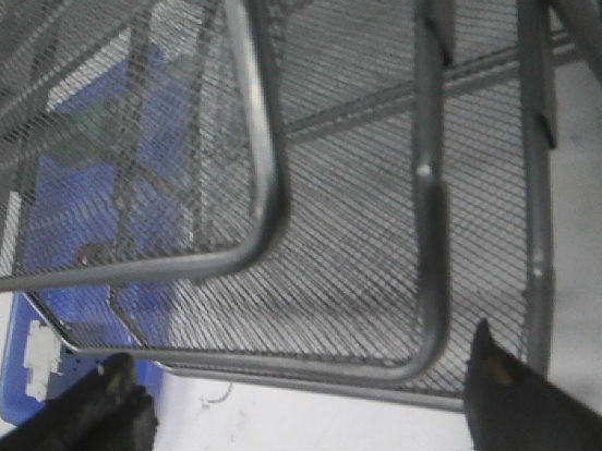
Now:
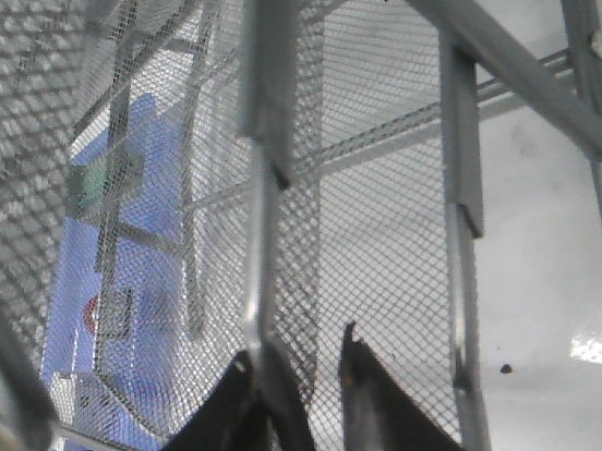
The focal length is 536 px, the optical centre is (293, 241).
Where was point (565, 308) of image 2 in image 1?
[582, 239]
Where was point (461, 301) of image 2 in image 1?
[536, 201]
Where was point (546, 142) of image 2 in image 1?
[569, 100]
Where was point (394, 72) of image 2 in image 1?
hidden
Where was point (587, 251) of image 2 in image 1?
out of view
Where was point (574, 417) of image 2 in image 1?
[587, 329]
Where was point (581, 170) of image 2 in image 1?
[600, 124]
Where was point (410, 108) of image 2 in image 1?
hidden
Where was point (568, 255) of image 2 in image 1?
[586, 195]
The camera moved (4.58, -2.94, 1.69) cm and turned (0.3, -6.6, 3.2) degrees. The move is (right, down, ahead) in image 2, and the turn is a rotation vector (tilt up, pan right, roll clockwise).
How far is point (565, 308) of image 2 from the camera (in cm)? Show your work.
In image 1: (582, 239)
Lens distortion: small
Without the rotation = (582, 239) rotated by (-0.3, 6.6, -3.2) degrees = (667, 223)
Parallax in x = 667 − 565 = 102 px
Pixels from centre = 667 − 293 = 374 px
Depth = (focal length × move right − pixels from centre × move ahead) ÷ parallax = (536 × 4.58 − 374 × 1.69) ÷ 102 = (2454.88 − 632.06) ÷ 102 = 1822.82 ÷ 102 = 17.9 cm
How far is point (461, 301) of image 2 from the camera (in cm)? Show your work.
In image 1: (536, 201)
Lens distortion: small
Without the rotation = (536, 201) rotated by (-0.3, 6.6, -3.2) degrees = (612, 185)
Parallax in x = 612 − 461 = 151 px
Pixels from centre = 612 − 293 = 319 px
Depth = (focal length × move right − pixels from centre × move ahead) ÷ parallax = (536 × 4.58 − 319 × 1.69) ÷ 151 = (2454.88 − 539.11) ÷ 151 = 1915.77 ÷ 151 = 12.7 cm
